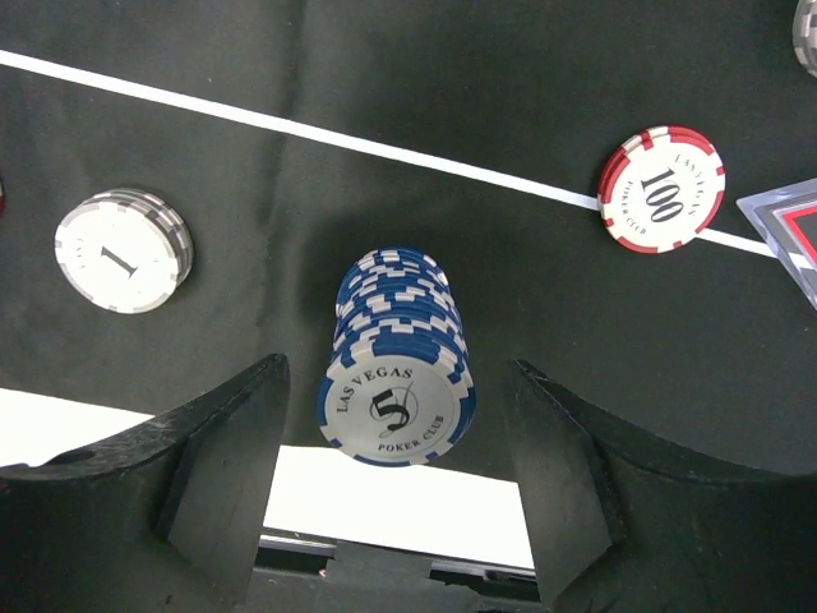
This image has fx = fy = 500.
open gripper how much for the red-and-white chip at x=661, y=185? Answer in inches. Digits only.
1.6
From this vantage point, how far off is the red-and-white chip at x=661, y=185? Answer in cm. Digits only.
16.3
